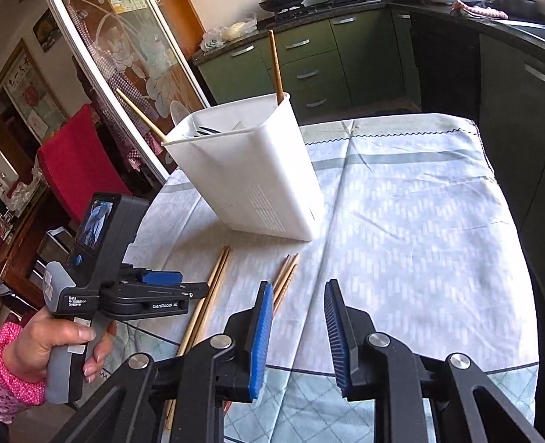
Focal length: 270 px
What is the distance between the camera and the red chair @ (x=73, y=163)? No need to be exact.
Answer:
Around 0.88 metres.
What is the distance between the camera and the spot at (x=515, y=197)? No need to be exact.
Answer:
Around 0.68 metres.
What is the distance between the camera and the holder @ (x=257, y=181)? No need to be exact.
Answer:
Around 0.25 metres.
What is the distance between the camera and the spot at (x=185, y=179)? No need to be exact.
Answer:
Around 0.54 metres.
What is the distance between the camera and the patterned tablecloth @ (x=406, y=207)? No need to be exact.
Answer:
Around 0.29 metres.
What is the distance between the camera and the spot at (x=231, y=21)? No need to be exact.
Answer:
Around 1.67 metres.
